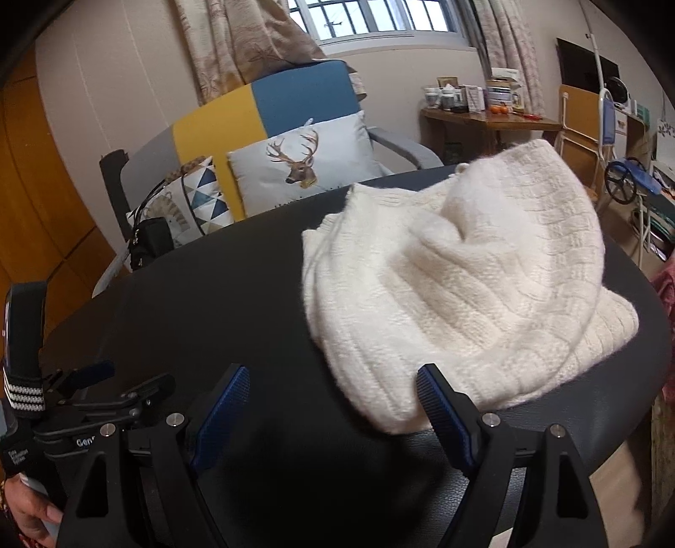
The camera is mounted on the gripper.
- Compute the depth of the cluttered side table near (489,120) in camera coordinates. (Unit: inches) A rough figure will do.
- 27 in
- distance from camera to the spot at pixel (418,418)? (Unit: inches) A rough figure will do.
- 5 in
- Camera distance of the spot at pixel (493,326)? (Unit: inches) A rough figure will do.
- 6 in
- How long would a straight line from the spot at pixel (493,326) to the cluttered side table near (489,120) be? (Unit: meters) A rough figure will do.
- 1.02 m
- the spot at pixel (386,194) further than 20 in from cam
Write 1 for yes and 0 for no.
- 0
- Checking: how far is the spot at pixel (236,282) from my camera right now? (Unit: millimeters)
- 346 mm
